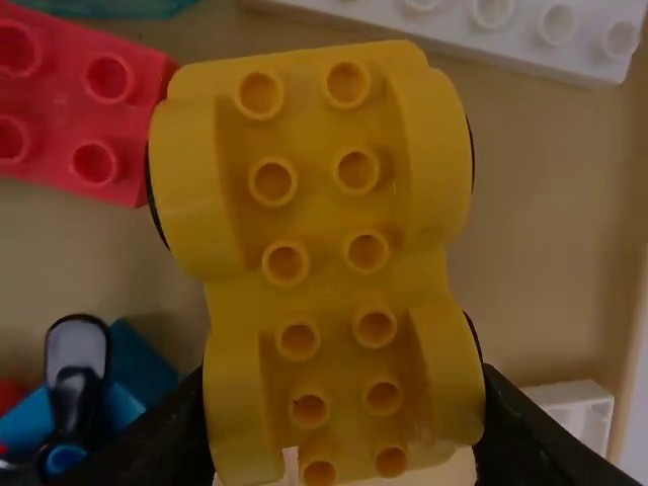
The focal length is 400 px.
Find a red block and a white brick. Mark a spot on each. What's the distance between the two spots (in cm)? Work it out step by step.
Red block: pixel (122, 127), depth ≈ 7.7 cm
White brick: pixel (528, 39), depth ≈ 9.3 cm
Offset across the image ≈ 9.1 cm
Depth offset = 9.3 - 7.7 = 1.6 cm
Straight-line distance = √(offset across the image² + depth offset²) = √(9.1² + 1.6²) = 9.2 cm
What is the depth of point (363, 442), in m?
0.083
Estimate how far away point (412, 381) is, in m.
0.081
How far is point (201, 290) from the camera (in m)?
0.108
